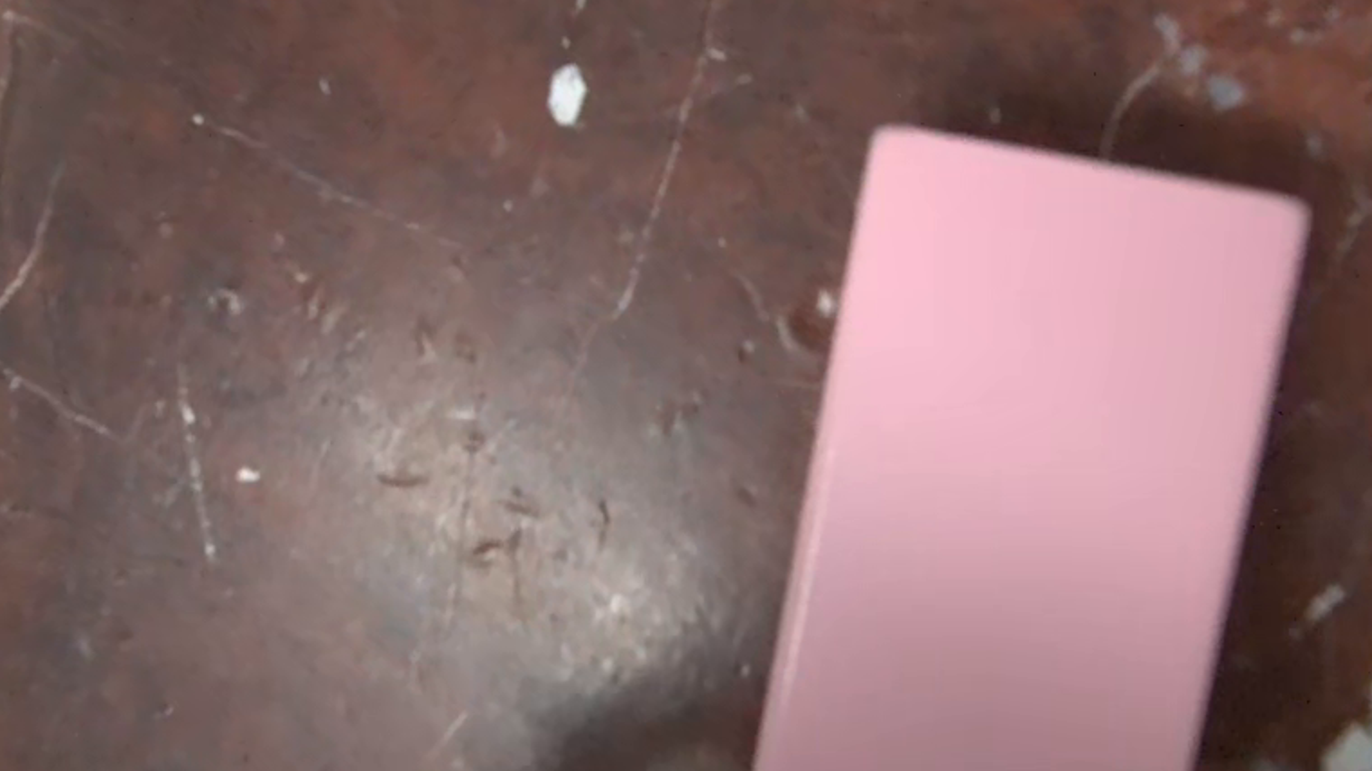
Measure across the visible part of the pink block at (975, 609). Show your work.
True size ~ 2.9 cm
Edge pixels: (793, 571), (1213, 660)
Size in the image = sqrt((1213 - 793)**2 + (660 - 571)**2) = 429 px
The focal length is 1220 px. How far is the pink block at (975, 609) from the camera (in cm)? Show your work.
Depth = focal length * true size / size in the image = 1220 * 2.9 / 429 = 8.2 cm
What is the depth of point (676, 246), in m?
0.108
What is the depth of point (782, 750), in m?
0.091
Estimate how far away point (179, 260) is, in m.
0.124
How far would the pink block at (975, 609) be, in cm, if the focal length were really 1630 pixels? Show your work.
Depth = focal length * true size / size in the image = 1630 * 2.9 / 429 = 11.0 cm
